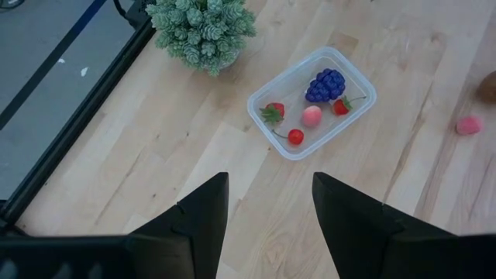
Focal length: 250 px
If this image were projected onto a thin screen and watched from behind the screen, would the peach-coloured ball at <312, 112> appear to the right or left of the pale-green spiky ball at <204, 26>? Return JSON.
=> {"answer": "left"}
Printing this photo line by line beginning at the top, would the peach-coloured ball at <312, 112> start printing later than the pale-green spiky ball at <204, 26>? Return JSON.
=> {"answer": "yes"}
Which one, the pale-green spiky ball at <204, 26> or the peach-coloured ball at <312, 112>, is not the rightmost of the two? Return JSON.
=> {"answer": "the pale-green spiky ball"}
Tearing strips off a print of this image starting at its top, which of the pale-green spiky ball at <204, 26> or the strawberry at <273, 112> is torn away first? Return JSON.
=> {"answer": "the pale-green spiky ball"}
